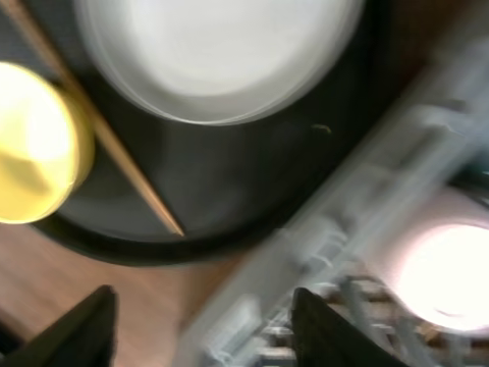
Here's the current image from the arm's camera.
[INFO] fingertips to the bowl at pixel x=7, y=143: 277 millimetres
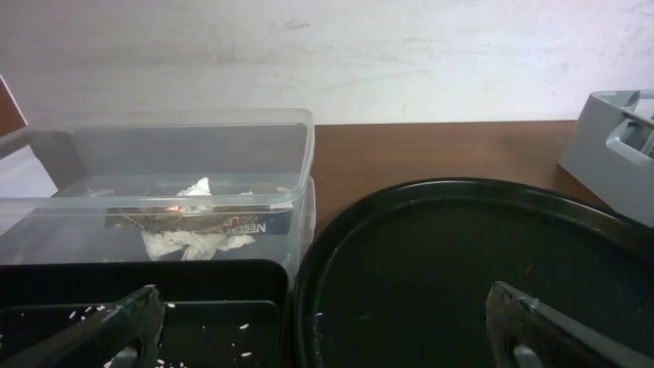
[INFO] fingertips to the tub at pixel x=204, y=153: 371 millimetres
